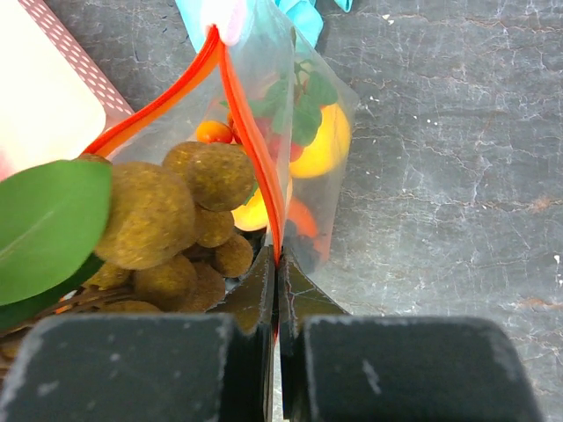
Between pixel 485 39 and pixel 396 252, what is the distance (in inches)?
8.78

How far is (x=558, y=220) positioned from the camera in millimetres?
331

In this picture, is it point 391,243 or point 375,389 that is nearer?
point 375,389

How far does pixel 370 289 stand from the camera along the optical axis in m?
0.37

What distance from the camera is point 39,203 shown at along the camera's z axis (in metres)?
0.07

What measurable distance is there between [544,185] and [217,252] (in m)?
0.34

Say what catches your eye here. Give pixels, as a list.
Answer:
- zipper [251,132]

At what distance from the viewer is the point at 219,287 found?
0.431 ft

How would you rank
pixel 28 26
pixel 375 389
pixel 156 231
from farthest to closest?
pixel 28 26 → pixel 156 231 → pixel 375 389

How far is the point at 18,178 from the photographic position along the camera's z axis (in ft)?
0.23

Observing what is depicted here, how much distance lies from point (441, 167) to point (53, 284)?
347mm

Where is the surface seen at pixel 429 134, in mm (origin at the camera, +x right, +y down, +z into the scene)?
(148, -78, 341)

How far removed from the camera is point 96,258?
9.2 cm

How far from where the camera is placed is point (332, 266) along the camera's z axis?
14.61 inches

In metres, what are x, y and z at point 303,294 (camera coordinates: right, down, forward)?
(0.006, 0.022, 0.092)

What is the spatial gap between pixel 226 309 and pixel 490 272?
1.146 feet

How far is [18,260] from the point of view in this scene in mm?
69

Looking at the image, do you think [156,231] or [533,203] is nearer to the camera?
[156,231]
